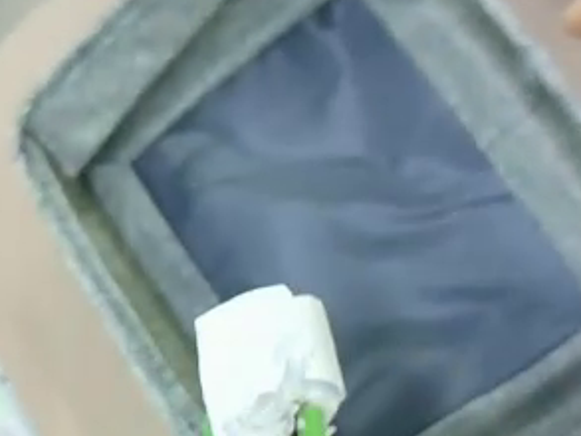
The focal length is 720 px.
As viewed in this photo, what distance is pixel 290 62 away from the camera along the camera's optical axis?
385 mm

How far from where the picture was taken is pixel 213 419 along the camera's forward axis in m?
0.135

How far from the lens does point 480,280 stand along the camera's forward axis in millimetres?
349

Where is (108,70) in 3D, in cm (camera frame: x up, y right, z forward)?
(7.5, -9.0, 35.5)

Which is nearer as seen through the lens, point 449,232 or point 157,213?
point 449,232

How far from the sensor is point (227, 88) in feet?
1.290

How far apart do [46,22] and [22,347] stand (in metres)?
0.210

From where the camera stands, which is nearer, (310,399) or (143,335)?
(310,399)

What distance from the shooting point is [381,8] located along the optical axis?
37.1 centimetres

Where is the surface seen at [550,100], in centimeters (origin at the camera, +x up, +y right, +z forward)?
(5.0, 10.9, 29.0)

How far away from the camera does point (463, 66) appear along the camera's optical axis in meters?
0.353

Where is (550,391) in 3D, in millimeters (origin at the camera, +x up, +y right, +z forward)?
(-81, 126, 328)

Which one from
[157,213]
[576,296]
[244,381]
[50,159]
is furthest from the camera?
[157,213]

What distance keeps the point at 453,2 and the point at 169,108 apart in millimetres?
163

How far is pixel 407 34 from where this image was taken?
367 mm

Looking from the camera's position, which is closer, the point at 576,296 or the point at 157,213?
the point at 576,296

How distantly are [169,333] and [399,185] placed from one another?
0.457 ft

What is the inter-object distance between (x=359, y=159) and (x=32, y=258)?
209 mm

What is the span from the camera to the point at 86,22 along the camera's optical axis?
0.435 meters

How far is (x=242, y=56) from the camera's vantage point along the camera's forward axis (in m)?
0.388

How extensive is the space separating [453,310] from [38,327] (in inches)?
9.64

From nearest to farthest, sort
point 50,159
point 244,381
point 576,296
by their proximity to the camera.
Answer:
1. point 244,381
2. point 576,296
3. point 50,159

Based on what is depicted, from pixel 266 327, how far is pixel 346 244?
226 mm
